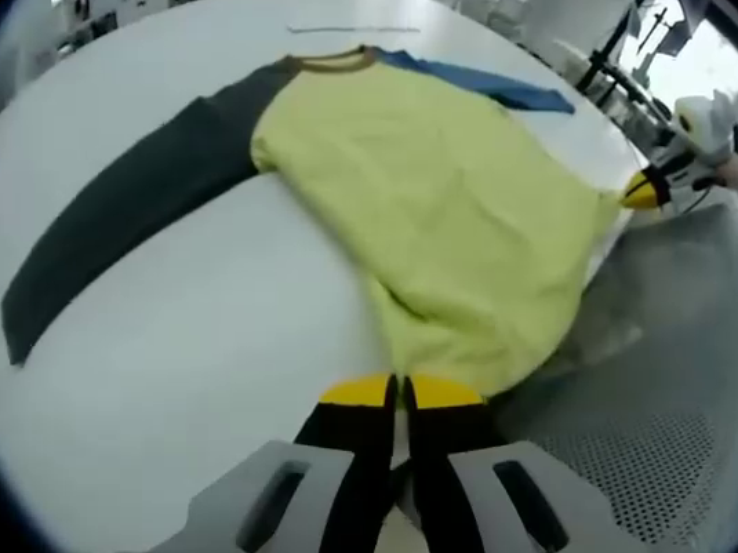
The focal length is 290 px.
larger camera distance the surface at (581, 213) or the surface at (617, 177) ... The surface at (617, 177)
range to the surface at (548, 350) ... 0.183 meters
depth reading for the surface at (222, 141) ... 0.219 meters
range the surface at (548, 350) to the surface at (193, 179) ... 0.304 meters
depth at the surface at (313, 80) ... 0.284 meters
